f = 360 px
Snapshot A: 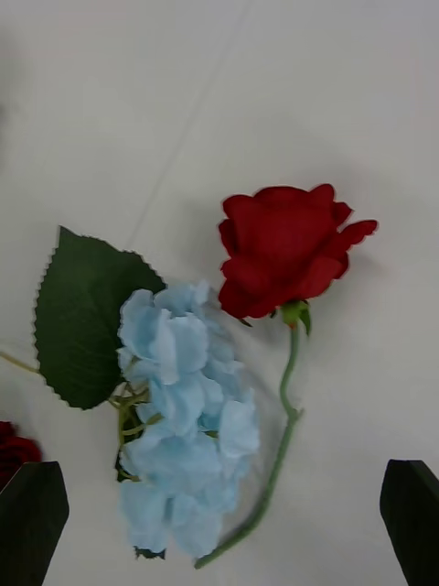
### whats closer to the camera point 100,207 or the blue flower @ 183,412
blue flower @ 183,412

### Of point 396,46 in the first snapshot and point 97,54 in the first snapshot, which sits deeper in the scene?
point 97,54 in the first snapshot

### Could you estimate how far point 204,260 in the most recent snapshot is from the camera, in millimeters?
255

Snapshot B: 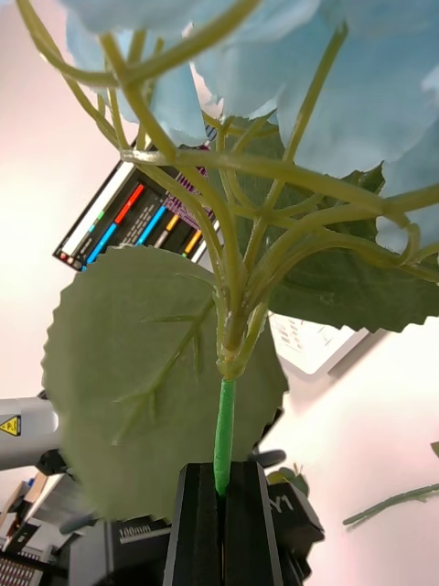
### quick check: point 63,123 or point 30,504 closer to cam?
point 63,123

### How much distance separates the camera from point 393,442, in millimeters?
478

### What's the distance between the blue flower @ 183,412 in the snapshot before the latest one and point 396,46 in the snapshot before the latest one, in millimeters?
236

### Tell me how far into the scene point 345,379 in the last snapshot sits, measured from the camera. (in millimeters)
619

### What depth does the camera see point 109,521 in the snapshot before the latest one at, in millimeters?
311

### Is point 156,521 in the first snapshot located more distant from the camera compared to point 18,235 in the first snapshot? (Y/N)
N

